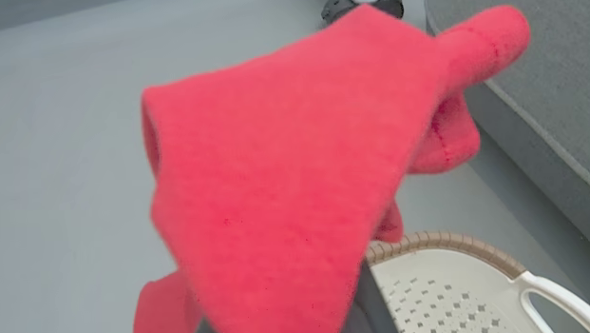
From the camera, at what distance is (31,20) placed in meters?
0.620

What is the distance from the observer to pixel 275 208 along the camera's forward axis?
0.250 ft

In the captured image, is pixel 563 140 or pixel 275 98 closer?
pixel 275 98

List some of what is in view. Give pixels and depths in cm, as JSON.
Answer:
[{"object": "red cloth", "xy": [284, 187], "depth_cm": 7.8}]

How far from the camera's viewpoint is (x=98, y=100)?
0.550 m

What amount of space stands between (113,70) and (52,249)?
0.248 metres

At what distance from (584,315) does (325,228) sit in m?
0.266

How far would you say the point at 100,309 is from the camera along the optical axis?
0.409 m

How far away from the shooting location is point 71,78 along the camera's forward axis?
0.566 meters

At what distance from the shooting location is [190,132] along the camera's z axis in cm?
8.5

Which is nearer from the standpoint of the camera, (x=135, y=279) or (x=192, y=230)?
(x=192, y=230)

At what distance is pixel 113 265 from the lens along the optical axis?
1.425 feet

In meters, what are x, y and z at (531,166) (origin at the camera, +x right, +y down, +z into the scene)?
(0.238, -0.001, 0.470)

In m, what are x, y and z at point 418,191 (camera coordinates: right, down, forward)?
(0.138, 0.028, 0.523)

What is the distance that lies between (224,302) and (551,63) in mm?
420

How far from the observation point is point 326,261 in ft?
0.237

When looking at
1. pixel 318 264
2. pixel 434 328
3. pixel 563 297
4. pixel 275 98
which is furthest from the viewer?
pixel 434 328

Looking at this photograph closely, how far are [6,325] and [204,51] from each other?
395 mm
